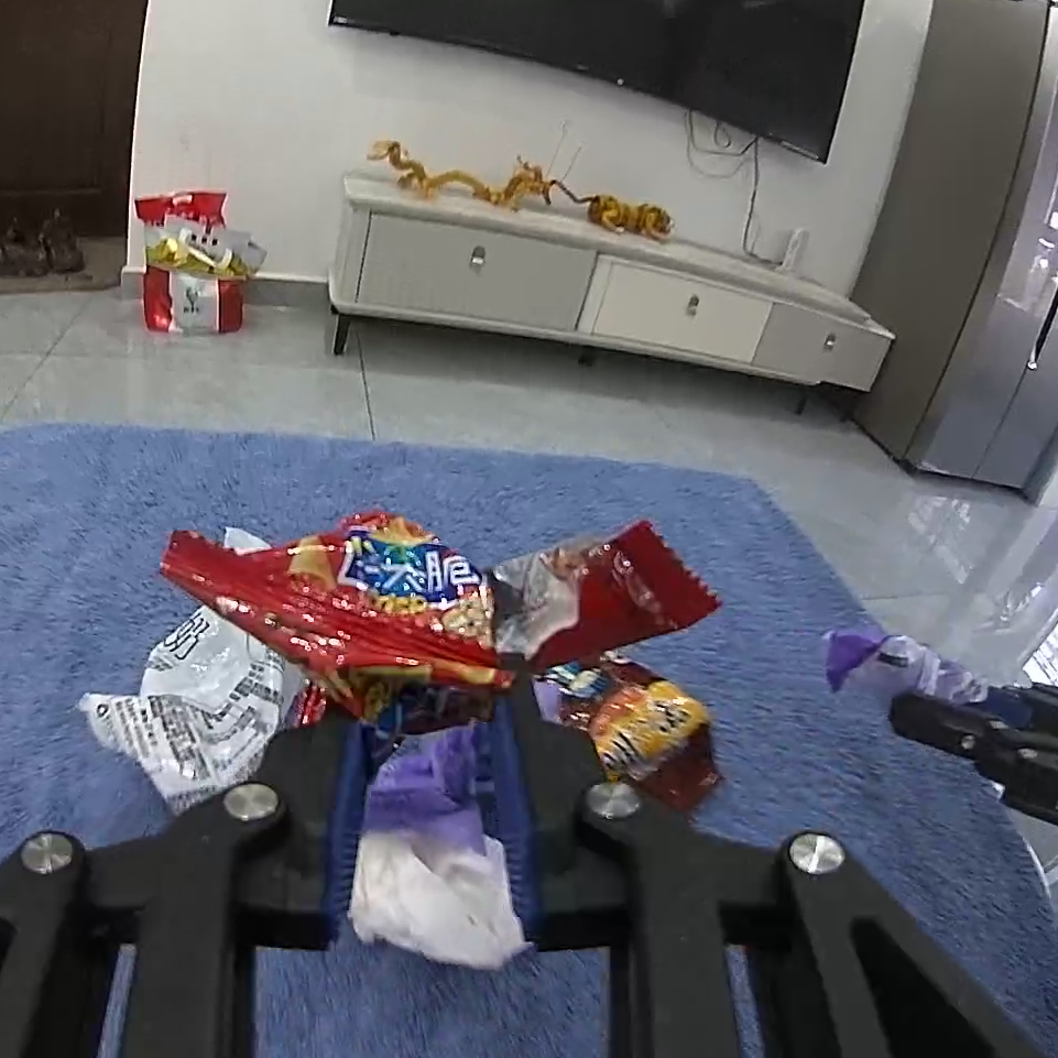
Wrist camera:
<question>Grasp planning: width of the red snack wrapper located at column 591, row 597 (inches)? Return JSON.</question>
<answer>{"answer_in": 0.9}</answer>
<question>Please report the distance between the lens and the blue rug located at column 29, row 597. (Unit: inches) Return JSON.</question>
<answer>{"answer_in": 11.0}</answer>
<question>Figure out the length of the red snack wrapper located at column 591, row 597. (Unit: inches) Return JSON.</question>
<answer>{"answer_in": 1.5}</answer>
<question>Out of the fridge and the red snack wrapper located at column 591, row 597, which is closer in? Return JSON.</question>
<answer>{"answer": "red snack wrapper"}</answer>
<question>Estimate the true distance between the fridge located at column 964, row 263 and the blue rug located at column 29, row 597. (Unit: inches) Return JSON.</question>
<answer>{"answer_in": 94.0}</answer>
